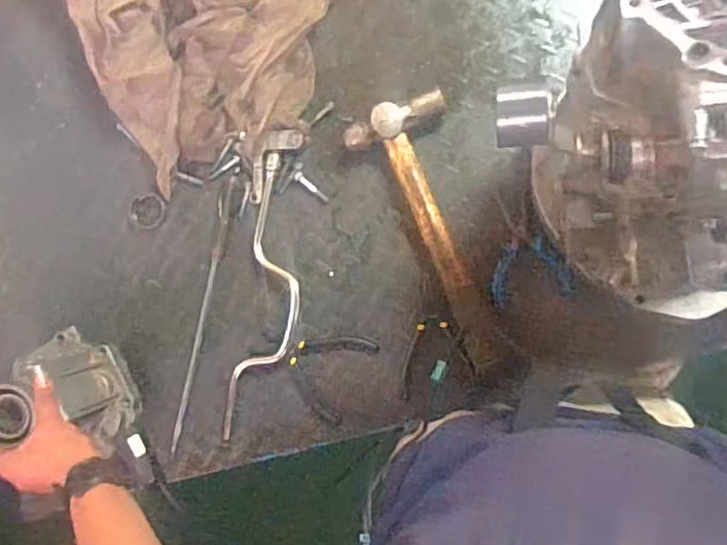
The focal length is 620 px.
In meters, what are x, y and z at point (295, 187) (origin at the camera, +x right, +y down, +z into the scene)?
(-0.091, -0.113, 0.824)

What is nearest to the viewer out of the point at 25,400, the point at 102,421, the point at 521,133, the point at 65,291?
the point at 521,133

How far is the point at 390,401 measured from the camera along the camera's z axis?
2.609 ft

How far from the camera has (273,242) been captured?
82.3 centimetres

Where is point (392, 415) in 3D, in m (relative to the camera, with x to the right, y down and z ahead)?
(0.036, 0.183, 0.793)

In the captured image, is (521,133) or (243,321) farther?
(243,321)

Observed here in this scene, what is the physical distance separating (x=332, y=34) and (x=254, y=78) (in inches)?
4.77

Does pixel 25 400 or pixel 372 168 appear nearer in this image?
pixel 25 400

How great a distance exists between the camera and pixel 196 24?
771mm

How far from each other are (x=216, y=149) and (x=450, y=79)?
1.060 feet

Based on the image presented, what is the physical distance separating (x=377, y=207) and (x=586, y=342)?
11.93 inches

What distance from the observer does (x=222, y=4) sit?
77.0cm

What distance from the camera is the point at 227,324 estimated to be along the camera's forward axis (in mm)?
817

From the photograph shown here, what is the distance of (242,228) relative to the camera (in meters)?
0.822

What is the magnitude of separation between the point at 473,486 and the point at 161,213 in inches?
21.98

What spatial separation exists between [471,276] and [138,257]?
1.468ft

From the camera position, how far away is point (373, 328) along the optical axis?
0.806 metres

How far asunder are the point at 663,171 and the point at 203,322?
1.882 ft

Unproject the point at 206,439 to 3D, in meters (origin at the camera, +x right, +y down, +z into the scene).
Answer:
(-0.205, 0.217, 0.795)

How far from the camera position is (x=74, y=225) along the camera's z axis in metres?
0.834

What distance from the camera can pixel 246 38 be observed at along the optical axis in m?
0.778

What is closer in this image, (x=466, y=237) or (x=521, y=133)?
(x=521, y=133)

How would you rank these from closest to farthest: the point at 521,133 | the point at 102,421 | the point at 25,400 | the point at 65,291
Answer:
1. the point at 521,133
2. the point at 25,400
3. the point at 102,421
4. the point at 65,291
